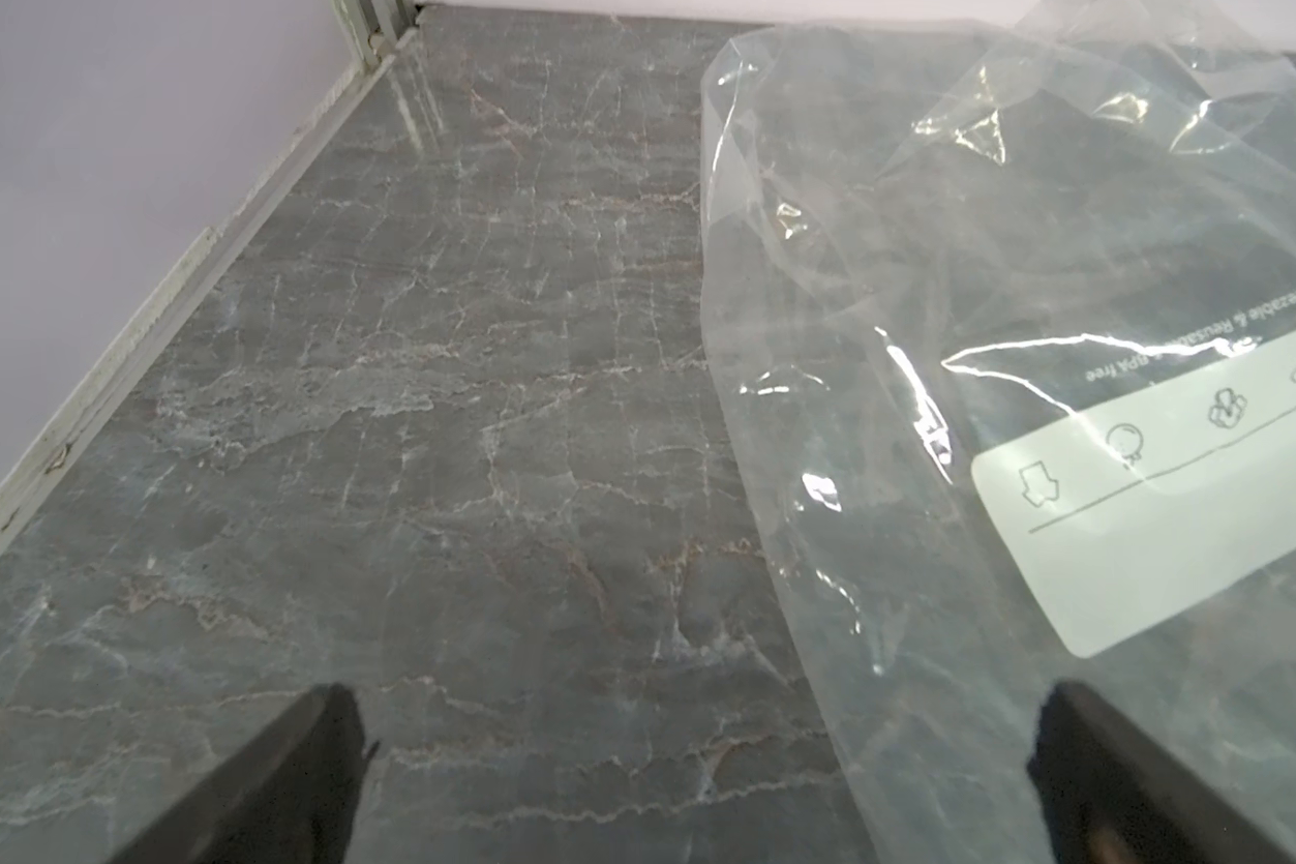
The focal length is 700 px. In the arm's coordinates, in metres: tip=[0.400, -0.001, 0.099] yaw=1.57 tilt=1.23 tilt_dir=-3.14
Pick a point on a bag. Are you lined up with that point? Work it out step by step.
Bag: at (1196, 422)
Spot straight below the gripper: (692, 853)
Offset right in the image ≈ 0.162 m
Offset up in the image ≈ 0.103 m
Image right, in the arm's axes = (cos(yaw), sin(yaw)) = (cos(1.57), sin(1.57)) = (0.001, 1.000)
Image up, in the arm's axes = (-sin(yaw), cos(yaw)) = (-1.000, 0.001)
Move = offset right × image right + offset up × image up = 0.162 × (0.001, 1.000) + 0.103 × (-1.000, 0.001) = (-0.103, 0.162) m
New position = tip + move = (0.400, -0.001) + (-0.103, 0.162) = (0.297, 0.161) m
Length of the move = √((-0.103)² + 0.162²) = 0.192 m
Lined up (within 0.02 m)? 0.192 ≥ 0.02, so no
